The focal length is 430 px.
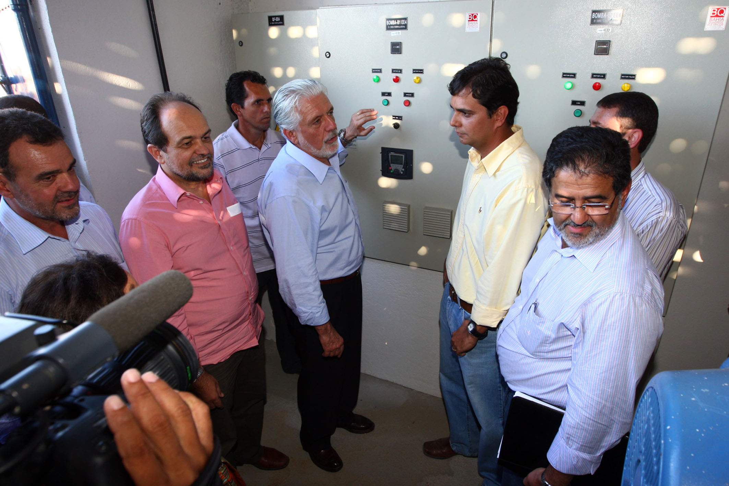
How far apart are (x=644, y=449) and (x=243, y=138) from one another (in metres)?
2.29

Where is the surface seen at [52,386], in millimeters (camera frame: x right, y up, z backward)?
(-333, -153, -459)

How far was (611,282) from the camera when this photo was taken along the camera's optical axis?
108cm

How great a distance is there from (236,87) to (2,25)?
107 centimetres

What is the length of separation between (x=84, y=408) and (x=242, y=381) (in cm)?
157

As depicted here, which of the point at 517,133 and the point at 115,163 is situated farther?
the point at 115,163

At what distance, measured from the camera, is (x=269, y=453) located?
2234 mm

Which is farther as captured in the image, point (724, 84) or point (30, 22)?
point (30, 22)

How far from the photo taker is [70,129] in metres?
2.08

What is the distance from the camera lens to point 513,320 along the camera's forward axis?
1430 millimetres

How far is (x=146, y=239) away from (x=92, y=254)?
0.51 meters

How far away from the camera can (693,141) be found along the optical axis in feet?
5.40

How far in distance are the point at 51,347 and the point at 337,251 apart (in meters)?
1.49

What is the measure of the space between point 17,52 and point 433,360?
2655 mm

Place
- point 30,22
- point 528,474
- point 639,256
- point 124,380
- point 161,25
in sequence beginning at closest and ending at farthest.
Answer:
1. point 124,380
2. point 639,256
3. point 528,474
4. point 30,22
5. point 161,25

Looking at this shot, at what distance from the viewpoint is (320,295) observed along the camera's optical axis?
1.81m

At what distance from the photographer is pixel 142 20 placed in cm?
227

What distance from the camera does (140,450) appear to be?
0.51 m

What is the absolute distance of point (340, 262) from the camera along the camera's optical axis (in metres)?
1.98

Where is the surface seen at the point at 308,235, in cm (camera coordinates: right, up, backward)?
(-23, 3, -177)

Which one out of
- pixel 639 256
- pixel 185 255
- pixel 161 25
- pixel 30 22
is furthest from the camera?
pixel 161 25

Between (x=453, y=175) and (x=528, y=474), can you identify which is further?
(x=453, y=175)

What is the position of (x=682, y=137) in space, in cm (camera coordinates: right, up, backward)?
(122, 41, -166)
